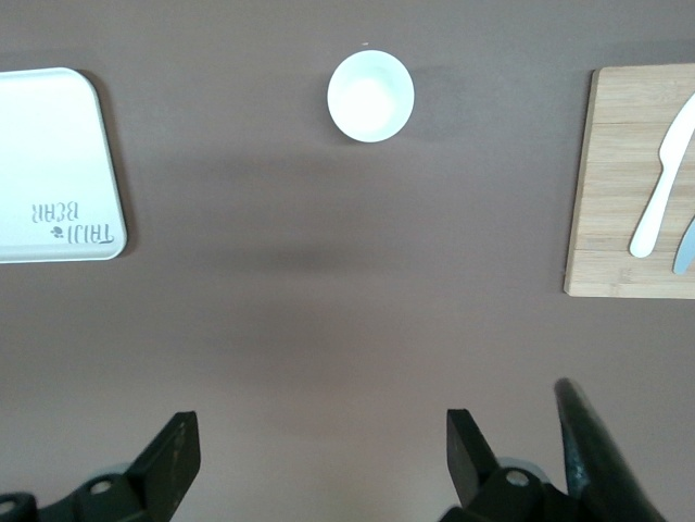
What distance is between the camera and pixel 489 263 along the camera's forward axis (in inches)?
18.97

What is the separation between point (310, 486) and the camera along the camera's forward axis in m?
0.601

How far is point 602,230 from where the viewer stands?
0.448 m

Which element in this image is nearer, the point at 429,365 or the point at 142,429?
the point at 429,365

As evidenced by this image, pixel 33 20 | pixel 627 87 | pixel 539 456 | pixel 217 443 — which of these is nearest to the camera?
pixel 627 87

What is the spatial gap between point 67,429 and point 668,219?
0.827 meters

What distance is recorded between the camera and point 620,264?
0.456 metres

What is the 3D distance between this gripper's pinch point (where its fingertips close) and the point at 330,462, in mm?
475

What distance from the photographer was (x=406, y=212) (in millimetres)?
475

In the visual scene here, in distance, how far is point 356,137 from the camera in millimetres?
383

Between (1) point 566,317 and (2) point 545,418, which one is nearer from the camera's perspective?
(1) point 566,317

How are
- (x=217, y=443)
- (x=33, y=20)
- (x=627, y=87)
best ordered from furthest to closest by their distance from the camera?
(x=217, y=443) > (x=33, y=20) > (x=627, y=87)

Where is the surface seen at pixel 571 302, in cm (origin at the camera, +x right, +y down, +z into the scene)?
(25.7, 4.6, 48.5)

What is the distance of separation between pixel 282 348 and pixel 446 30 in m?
0.408

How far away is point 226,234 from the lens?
0.505 meters

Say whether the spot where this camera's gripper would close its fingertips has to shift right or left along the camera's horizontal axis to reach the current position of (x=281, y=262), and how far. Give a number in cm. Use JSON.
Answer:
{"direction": "left", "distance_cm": 7.2}

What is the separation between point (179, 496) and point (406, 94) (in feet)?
1.132

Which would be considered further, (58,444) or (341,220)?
(58,444)

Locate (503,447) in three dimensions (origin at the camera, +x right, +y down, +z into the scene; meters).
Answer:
(0.202, 0.243, 0.550)

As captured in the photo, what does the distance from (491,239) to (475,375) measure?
174 millimetres

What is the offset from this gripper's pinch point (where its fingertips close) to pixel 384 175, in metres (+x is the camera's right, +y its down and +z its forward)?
(0.049, -0.156, 0.303)

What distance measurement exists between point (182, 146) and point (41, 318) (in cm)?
32.1

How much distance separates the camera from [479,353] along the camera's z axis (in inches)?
20.29

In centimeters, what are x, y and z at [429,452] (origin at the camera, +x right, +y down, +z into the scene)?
(10.7, 25.6, 56.4)

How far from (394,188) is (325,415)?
314 mm

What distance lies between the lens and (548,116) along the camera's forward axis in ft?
1.416

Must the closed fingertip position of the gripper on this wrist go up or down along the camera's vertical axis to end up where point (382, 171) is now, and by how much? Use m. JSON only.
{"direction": "up", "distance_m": 0.161}
